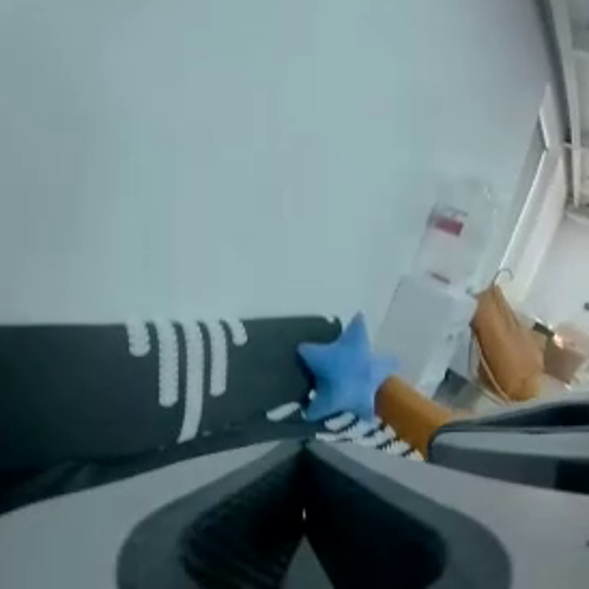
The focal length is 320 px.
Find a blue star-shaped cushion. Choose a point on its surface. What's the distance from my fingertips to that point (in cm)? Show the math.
Where the fingertips would meet: at (312, 434), depth ~ 11.0 cm
Blue star-shaped cushion: at (347, 375), depth ~ 95.2 cm
Ahead = object depth - fingertip depth = 95.2 - 11.0 = 84.2 cm
Right of the fingertips ~ 16.3 cm
Down from the fingertips ~ 21.7 cm
Straight-line distance = sqrt(ahead**2 + right**2 + down**2) = sqrt(84.2**2 + 16.3**2 + 21.7**2) = 88.5 cm
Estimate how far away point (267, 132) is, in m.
0.69
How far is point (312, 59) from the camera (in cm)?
67.6
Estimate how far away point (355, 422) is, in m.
0.99
